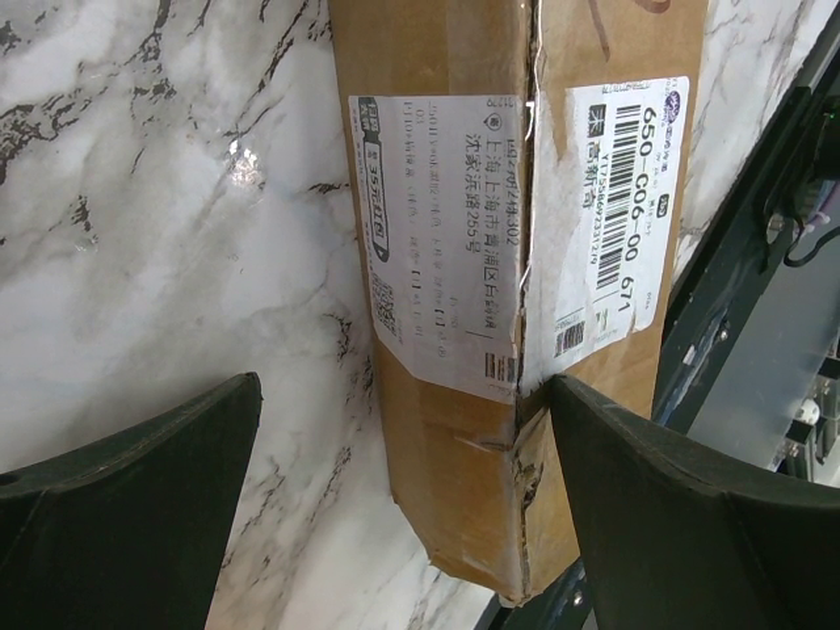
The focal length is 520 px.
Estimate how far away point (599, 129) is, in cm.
11.8
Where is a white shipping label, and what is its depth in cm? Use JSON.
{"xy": [436, 156], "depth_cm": 11.9}
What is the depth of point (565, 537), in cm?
17.3
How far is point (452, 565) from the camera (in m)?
0.18
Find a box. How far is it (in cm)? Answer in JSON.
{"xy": [520, 130], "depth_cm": 10.4}
